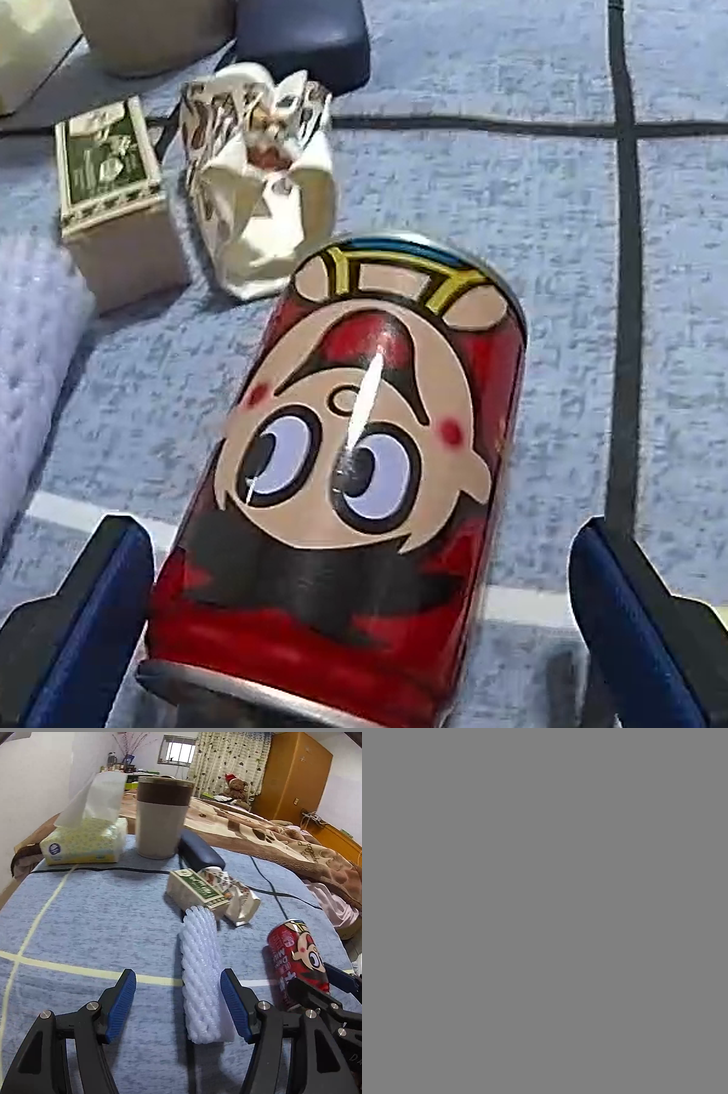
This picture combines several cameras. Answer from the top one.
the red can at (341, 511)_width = 4.4 centimeters
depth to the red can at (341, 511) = 9.9 centimeters
